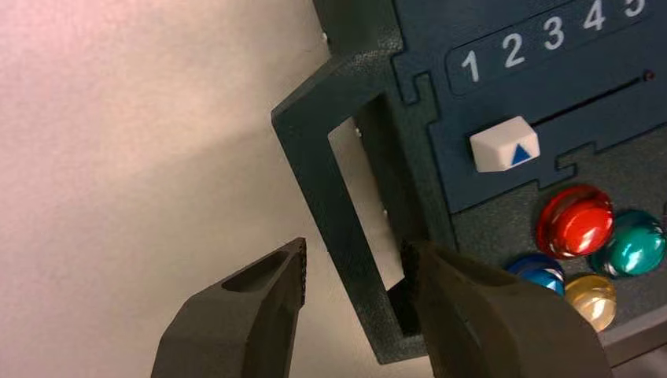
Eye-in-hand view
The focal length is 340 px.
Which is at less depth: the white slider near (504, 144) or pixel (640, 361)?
the white slider near (504, 144)
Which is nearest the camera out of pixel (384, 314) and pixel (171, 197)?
pixel (384, 314)
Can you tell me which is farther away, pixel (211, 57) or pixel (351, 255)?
pixel (211, 57)
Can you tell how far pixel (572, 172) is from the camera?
13 centimetres
